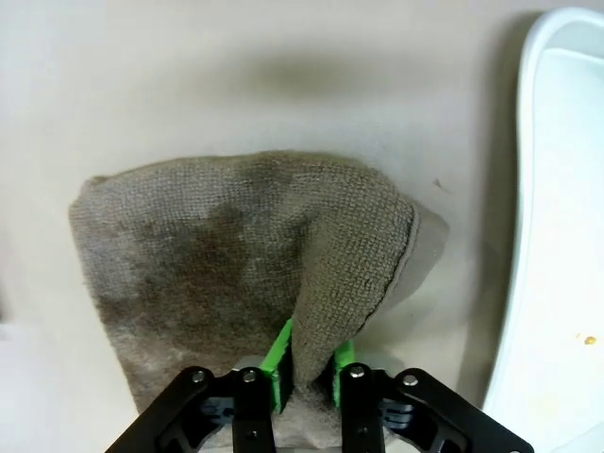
Query: Give the 3D distance separating the spot at pixel <232, 276> and the spot at pixel <393, 113>.
Result: 9.3 cm
Query: camera to the spot at pixel <393, 113> distance pls
Result: 12.7 cm
Query: Can you tell how far the spot at pixel <451, 128> is from the camera?
Result: 12.9 cm
Query: The spot at pixel <325, 155> — depth?
Result: 13.2 cm
Query: distance camera the spot at pixel <505, 56>
Result: 11.8 cm
